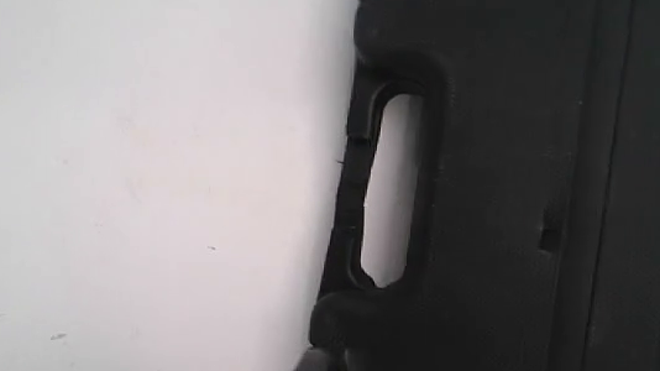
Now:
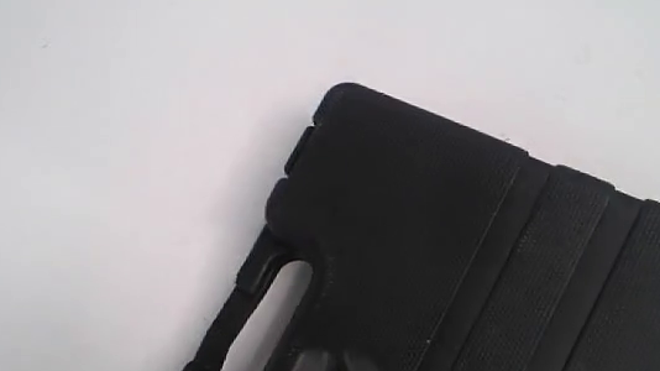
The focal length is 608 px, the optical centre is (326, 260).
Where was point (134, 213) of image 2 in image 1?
out of view
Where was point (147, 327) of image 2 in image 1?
[12, 189]
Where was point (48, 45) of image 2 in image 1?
out of view
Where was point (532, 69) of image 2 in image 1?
out of view
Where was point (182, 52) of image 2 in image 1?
out of view
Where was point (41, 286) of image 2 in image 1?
out of view
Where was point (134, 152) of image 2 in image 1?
out of view
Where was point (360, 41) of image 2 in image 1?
out of view
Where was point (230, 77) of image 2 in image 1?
out of view
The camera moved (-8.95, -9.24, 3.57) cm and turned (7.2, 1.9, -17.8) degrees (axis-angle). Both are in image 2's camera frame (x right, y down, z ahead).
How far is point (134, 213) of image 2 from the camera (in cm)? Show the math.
Same point in image 1: out of view, so can't triangulate
Depth by eye ≈ 35.4 cm
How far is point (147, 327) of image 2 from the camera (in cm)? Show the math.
Same point in image 1: (12, 189)
Lens distortion: small
With the camera's turn undone = (12, 189) rotated by (-7.2, -1.9, 17.8) degrees = (17, 168)
Parallax in y = 168 - 327 = -159 px
Pixels from centre = 168 - 260 = -92 px
Depth = (focal length * move down - pixels from centre * move ahead) / parallax = (608 * (-9.24) - (-92) * 3.57) / (-159) = (-5617.92 - (-328.44)) / (-159) = -5289.48 / (-159) = 33.3 cm
